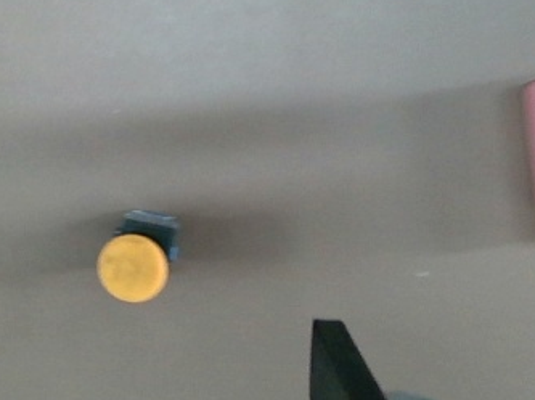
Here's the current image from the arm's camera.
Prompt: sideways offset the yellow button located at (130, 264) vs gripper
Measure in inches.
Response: 0.5 inches to the left

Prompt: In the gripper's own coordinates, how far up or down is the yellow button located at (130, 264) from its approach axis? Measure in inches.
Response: 1.9 inches down

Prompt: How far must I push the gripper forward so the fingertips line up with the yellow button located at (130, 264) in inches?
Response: 7.1 inches

